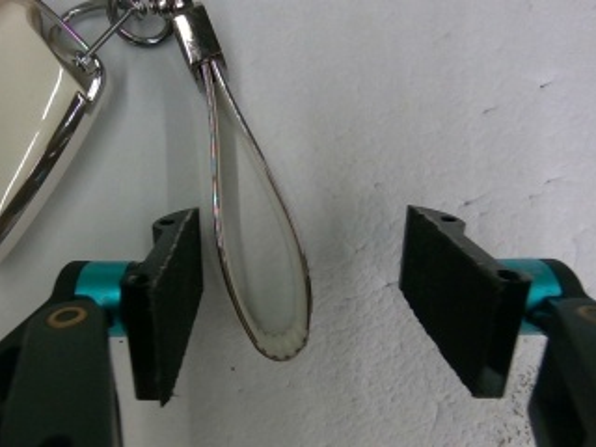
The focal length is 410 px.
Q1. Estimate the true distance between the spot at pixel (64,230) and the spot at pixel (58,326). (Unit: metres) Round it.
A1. Straight line: 0.05 m.

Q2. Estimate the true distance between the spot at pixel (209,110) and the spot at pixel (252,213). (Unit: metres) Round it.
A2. Straight line: 0.03 m.

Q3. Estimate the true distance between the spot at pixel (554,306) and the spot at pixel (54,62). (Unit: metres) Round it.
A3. Straight line: 0.12 m.

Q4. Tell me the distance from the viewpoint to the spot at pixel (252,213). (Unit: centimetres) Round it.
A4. 11 cm.

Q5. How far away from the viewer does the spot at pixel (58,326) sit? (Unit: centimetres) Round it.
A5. Around 6 cm.

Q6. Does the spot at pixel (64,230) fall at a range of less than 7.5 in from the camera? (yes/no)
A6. Yes

